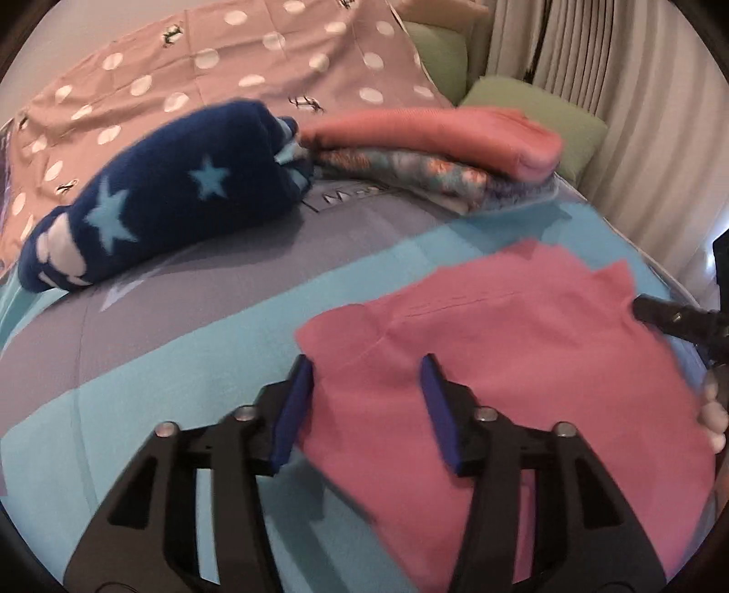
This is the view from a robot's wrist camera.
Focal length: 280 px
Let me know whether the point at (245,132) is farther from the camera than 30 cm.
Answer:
No
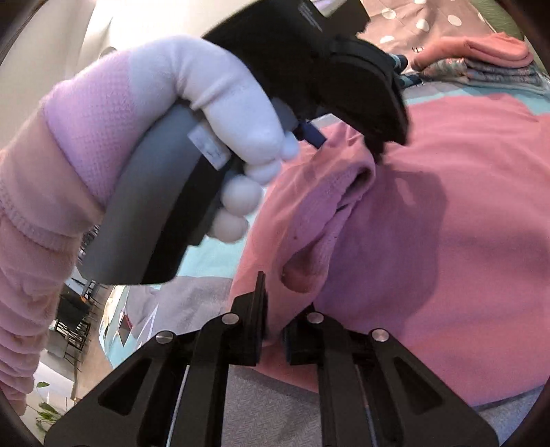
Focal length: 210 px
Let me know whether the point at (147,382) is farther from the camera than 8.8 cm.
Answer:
No
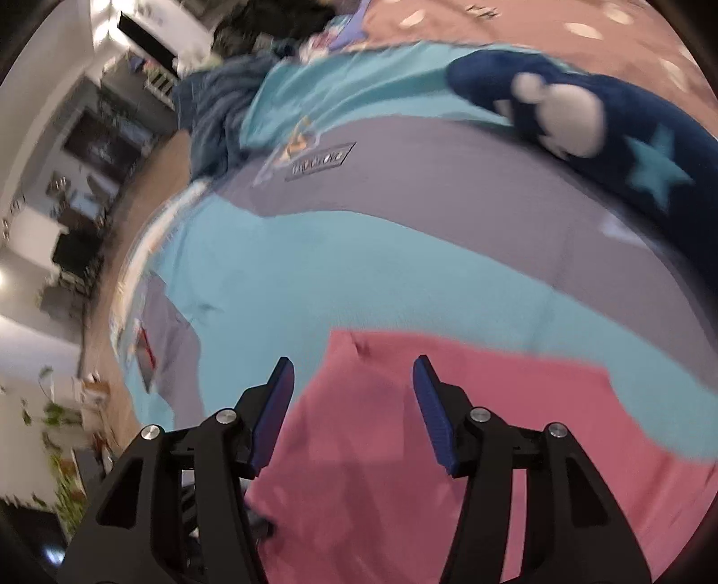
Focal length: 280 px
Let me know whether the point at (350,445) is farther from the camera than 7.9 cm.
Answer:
Yes
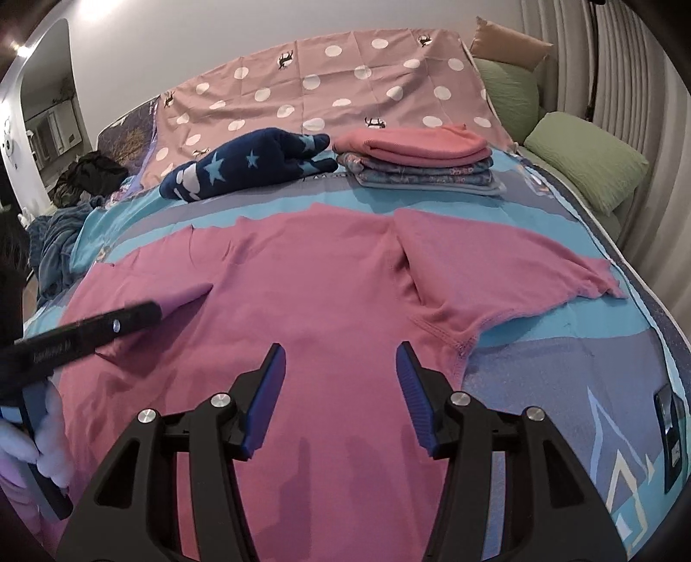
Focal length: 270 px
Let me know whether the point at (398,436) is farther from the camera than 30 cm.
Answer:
No
